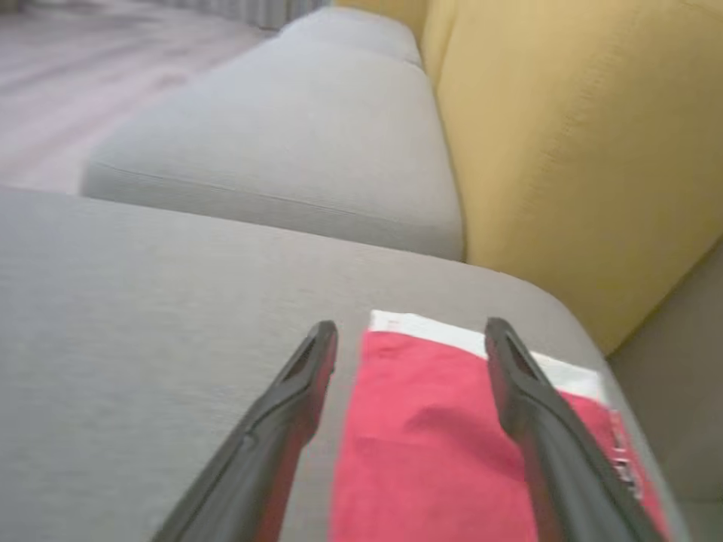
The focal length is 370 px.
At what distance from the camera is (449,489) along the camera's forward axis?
158 mm

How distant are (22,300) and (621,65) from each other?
0.56 metres

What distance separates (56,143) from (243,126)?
0.97 metres

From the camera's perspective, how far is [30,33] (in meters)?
2.05

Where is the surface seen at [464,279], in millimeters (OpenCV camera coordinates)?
(114, 9, 402)

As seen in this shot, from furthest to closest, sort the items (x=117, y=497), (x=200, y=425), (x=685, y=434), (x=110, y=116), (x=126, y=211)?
(x=110, y=116)
(x=685, y=434)
(x=126, y=211)
(x=200, y=425)
(x=117, y=497)

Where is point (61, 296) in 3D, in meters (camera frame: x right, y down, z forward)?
(-0.210, 0.018, 0.279)

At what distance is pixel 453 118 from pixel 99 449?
3.038ft

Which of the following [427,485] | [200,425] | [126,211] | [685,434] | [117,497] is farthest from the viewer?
[685,434]

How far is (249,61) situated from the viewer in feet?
3.06

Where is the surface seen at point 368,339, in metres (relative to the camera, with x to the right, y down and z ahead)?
(0.004, 0.041, 0.216)

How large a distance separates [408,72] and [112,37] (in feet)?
6.36

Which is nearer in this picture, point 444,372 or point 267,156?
point 444,372

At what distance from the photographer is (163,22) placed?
267.5 centimetres

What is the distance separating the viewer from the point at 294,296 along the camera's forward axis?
32.1cm

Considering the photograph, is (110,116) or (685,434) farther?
(110,116)

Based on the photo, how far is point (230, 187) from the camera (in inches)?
20.89

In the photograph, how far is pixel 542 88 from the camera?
0.45 m

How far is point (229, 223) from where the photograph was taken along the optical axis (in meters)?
0.41

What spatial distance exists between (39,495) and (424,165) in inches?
24.47

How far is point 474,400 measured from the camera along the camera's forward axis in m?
0.18

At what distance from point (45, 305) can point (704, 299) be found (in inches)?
28.53

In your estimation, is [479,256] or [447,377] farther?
[479,256]
